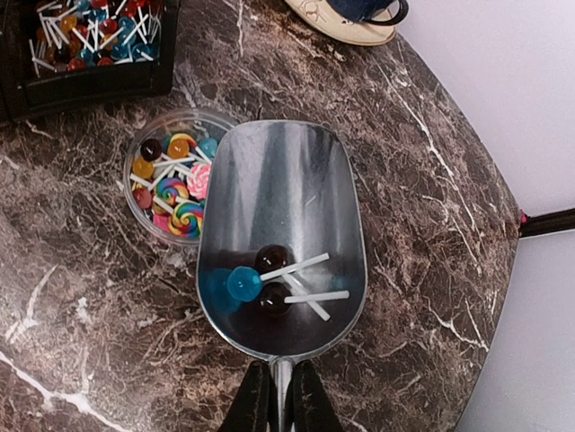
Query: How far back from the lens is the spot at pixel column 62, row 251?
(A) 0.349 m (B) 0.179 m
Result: B
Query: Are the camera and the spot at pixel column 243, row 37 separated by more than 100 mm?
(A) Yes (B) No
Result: A
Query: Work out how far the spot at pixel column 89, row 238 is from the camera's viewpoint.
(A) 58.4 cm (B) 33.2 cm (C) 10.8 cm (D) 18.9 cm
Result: D
